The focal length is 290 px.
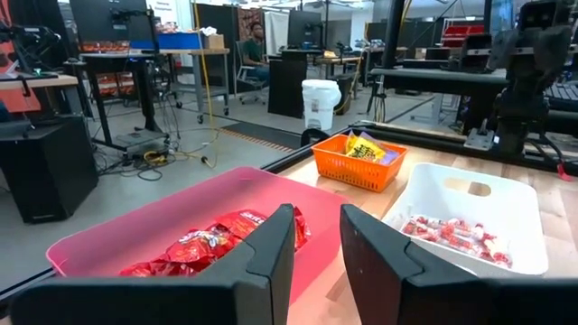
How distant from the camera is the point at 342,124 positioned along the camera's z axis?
396.1cm

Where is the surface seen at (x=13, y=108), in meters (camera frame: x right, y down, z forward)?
(-2.251, -0.457, 2.348)

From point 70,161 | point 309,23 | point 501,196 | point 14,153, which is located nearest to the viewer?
point 501,196

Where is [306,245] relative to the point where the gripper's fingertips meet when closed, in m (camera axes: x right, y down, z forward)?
(0.004, 0.054, 0.158)

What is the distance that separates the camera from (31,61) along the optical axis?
2531mm

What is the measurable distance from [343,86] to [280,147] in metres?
1.613

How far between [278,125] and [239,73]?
1.508m

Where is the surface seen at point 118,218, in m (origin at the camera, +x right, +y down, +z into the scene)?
(-0.182, 0.057, 0.306)

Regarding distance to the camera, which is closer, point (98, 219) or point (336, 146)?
point (336, 146)

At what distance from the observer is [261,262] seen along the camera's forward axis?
0.064m

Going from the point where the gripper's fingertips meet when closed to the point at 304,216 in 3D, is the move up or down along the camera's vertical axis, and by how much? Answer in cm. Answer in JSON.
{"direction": "down", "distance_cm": 4.9}

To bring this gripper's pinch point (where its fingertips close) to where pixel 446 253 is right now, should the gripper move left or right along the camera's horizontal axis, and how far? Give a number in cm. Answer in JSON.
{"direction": "right", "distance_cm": 11.7}

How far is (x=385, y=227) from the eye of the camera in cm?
8.3

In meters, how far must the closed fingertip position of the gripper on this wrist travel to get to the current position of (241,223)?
0.289

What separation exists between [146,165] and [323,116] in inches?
87.63

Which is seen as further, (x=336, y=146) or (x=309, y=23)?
(x=309, y=23)

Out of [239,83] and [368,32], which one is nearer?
[368,32]

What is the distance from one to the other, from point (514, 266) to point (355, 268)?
324mm

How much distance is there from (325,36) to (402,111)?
1757mm

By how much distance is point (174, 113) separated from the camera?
15.133 ft

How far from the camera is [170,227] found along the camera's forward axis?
1.184 feet

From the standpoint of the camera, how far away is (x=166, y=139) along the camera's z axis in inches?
128.77

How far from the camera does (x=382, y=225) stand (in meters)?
0.085

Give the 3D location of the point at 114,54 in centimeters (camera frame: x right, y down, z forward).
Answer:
(-172.0, -107.2, 280.9)

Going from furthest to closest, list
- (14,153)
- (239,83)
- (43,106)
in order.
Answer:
(239,83)
(43,106)
(14,153)

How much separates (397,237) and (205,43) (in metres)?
4.516

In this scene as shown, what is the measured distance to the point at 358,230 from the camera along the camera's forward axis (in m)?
0.084
